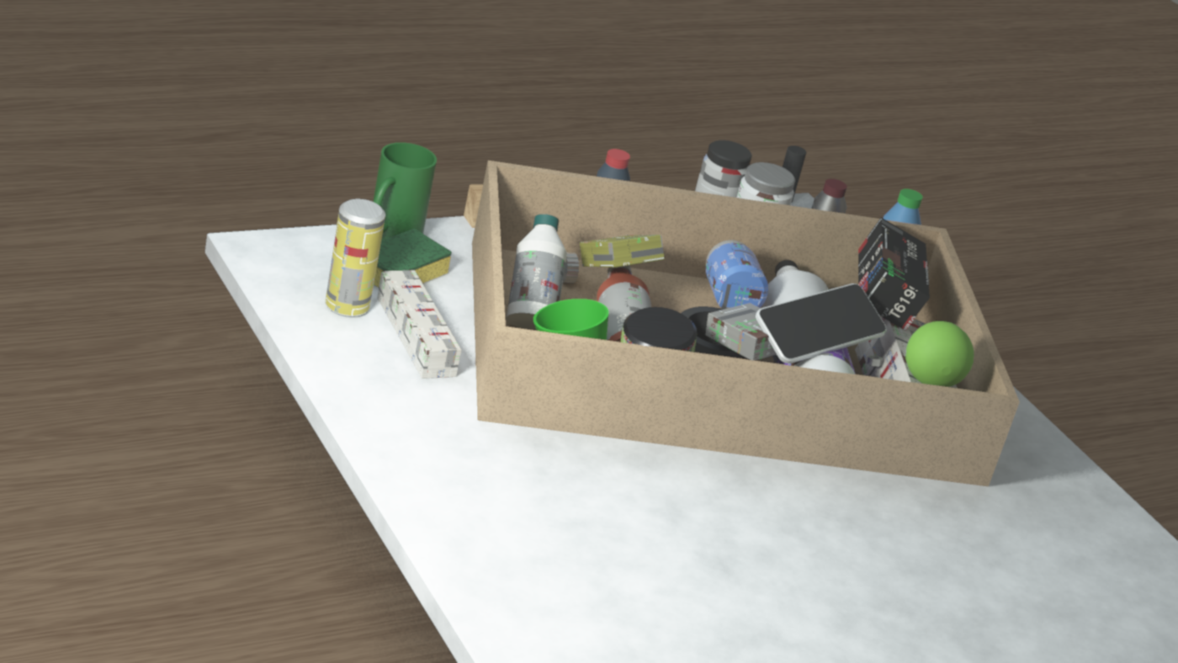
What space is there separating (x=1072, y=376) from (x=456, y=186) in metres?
1.288

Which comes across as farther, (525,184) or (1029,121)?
(1029,121)

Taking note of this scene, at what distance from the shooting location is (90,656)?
9.396ft

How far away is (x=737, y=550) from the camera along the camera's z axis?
7.240 ft

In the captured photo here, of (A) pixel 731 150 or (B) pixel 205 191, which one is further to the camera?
(B) pixel 205 191

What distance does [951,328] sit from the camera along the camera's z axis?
2380 mm

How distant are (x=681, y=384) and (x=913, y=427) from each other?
274 mm

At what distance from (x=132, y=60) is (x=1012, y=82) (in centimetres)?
224.2

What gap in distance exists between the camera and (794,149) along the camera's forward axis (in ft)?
9.510

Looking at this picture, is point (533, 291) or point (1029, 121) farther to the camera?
point (1029, 121)

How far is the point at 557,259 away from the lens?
8.111 feet

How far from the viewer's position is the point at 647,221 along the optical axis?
2.642m

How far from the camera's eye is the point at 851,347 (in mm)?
2617

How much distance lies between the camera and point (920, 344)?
2377 millimetres

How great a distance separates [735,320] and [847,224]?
1.016 ft

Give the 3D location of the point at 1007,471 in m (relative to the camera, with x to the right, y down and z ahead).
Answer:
(0.492, 0.165, 2.447)

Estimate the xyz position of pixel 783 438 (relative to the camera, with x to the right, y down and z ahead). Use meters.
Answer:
(0.221, 0.121, 2.356)
